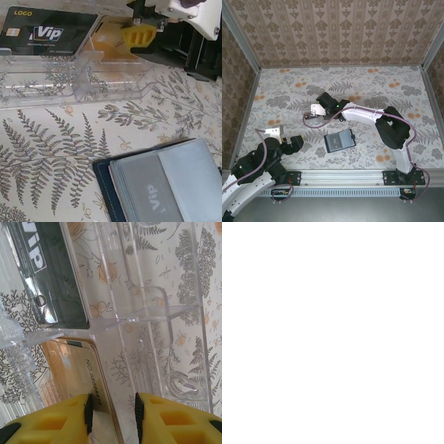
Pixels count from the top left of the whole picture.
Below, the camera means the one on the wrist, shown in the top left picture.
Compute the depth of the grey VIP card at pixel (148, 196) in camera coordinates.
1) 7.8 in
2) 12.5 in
2) 12.5 in

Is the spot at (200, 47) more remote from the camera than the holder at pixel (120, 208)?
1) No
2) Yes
1) No

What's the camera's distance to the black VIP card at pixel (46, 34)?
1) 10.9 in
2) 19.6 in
1) 10.9 in

